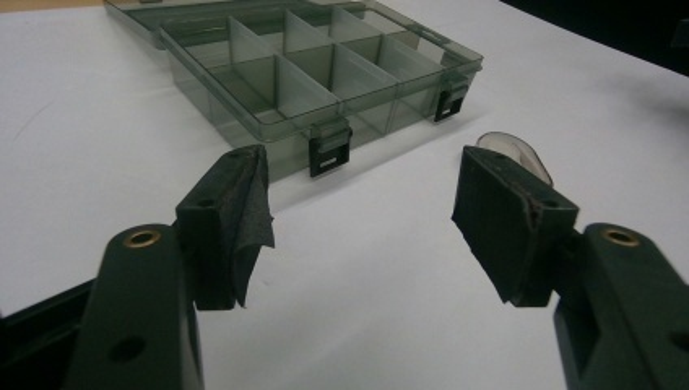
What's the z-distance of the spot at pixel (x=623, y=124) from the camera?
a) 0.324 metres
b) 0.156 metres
a
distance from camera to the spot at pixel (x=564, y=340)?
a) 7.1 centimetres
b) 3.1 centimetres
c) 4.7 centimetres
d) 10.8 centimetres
a
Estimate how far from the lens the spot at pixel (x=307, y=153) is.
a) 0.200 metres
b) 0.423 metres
a
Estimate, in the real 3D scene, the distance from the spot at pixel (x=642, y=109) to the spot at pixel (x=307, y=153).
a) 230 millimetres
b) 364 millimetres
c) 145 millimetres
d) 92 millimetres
b
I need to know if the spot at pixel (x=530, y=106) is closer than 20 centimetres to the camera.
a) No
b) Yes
a
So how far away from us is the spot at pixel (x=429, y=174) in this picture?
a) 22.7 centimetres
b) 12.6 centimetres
a
